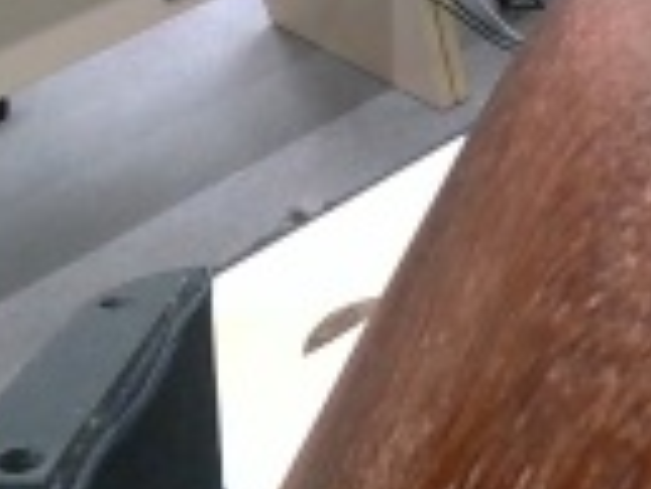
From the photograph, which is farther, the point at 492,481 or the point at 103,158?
the point at 103,158

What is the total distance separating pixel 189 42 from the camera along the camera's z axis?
2.159 m

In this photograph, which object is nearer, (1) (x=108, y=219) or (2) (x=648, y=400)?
(2) (x=648, y=400)

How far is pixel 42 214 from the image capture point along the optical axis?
1.779m

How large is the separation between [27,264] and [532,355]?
5.477 ft

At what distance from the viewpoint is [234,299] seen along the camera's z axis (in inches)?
17.42

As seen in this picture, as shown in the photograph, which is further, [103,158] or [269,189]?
[103,158]

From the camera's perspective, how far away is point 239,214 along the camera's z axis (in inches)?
64.27

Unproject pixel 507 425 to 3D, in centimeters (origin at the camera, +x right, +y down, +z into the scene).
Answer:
(1.1, 1.1, 6.6)

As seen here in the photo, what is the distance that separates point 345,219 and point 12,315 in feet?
3.942

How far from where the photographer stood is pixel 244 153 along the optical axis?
1.770 metres

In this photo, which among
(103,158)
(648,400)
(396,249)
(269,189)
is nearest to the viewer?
(648,400)

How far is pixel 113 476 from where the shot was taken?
3.45 inches

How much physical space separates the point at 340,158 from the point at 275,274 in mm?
1240

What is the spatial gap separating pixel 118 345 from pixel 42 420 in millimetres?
15

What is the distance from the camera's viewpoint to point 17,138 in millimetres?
2012

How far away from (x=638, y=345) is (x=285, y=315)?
0.366 m

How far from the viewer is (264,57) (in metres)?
2.025

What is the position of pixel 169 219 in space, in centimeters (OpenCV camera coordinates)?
(-22.9, -3.6, 167.5)

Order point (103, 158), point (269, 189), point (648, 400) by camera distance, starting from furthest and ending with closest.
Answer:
point (103, 158)
point (269, 189)
point (648, 400)

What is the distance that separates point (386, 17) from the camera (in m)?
1.718

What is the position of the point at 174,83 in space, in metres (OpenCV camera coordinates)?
(-0.267, -0.290, 2.028)

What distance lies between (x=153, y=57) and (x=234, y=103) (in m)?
0.307
